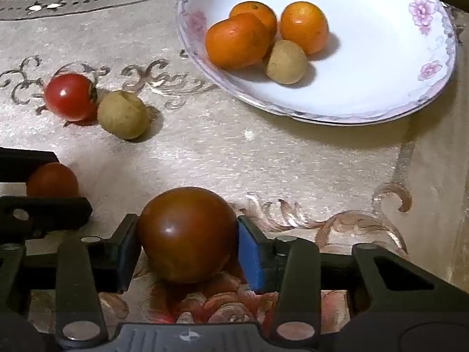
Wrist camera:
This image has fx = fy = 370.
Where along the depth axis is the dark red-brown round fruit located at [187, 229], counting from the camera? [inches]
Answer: 5
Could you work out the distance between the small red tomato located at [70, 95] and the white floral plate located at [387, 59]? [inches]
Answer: 8
